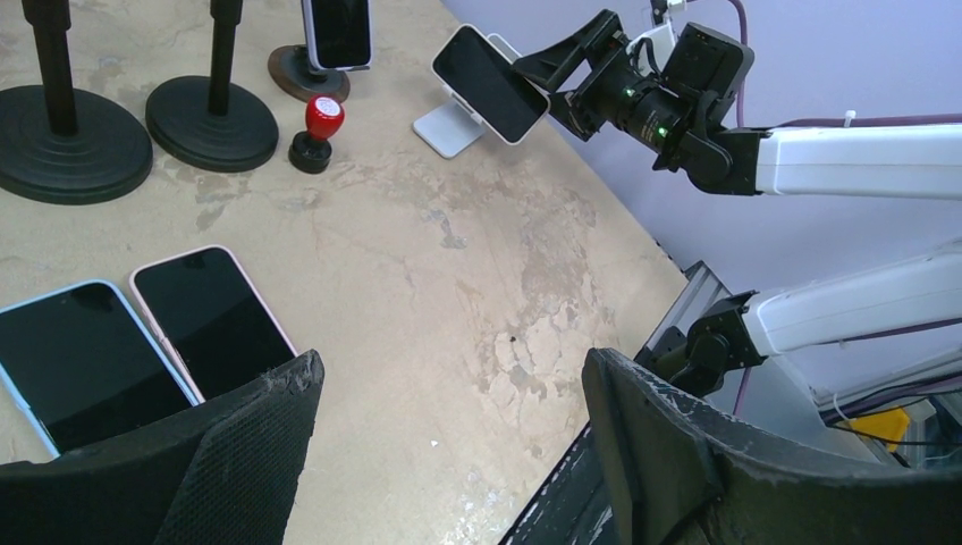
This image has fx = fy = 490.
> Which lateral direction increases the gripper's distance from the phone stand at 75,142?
Right
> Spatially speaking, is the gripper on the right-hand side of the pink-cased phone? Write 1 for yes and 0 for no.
1
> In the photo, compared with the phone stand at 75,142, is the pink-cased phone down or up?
Down
